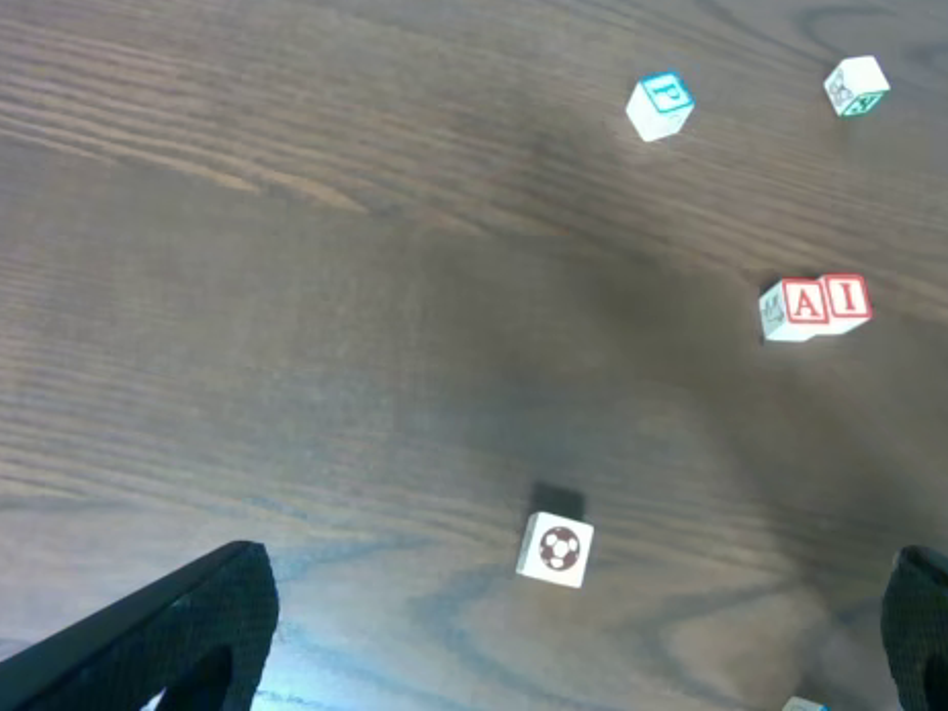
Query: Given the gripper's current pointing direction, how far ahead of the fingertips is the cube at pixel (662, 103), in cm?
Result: 38.8
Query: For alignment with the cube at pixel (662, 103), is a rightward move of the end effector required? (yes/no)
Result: Yes.
